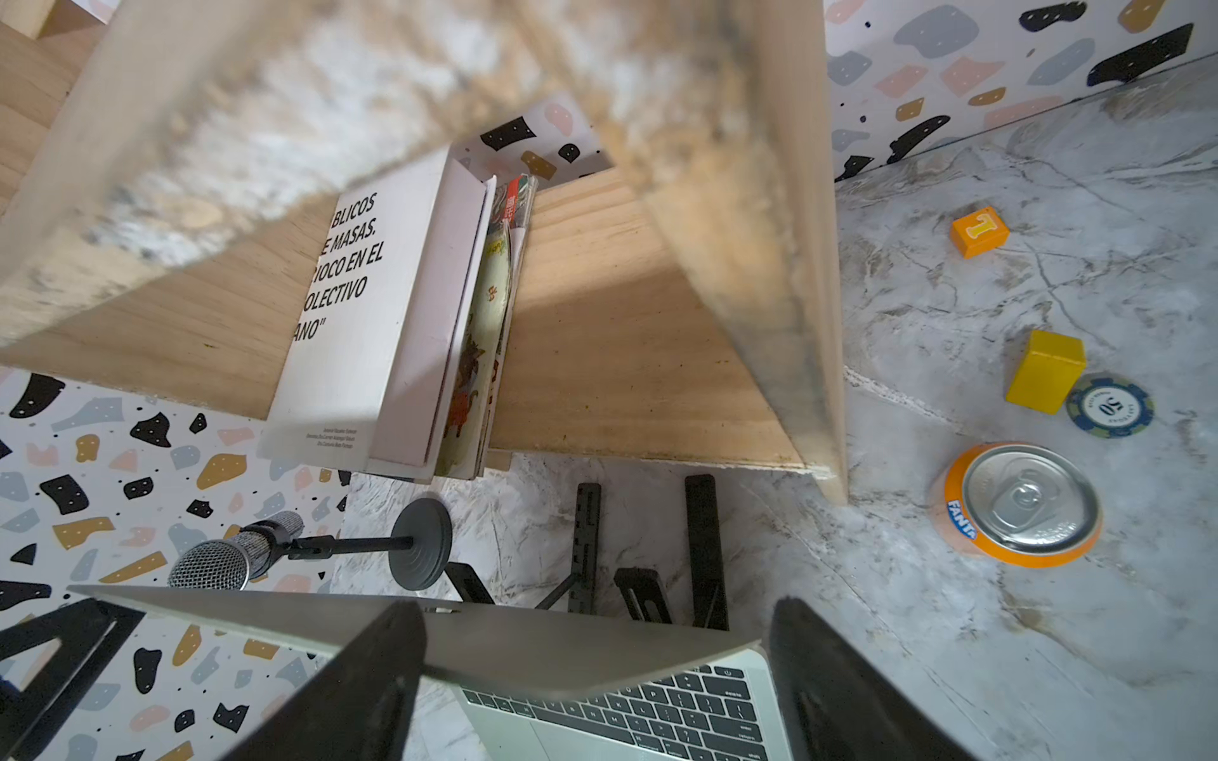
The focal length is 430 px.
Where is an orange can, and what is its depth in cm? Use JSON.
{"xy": [1017, 511], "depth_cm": 23.0}
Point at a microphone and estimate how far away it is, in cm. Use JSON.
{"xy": [217, 564], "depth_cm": 34.3}
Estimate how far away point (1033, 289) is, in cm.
34.8
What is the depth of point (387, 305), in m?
0.281
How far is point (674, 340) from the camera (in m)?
0.255
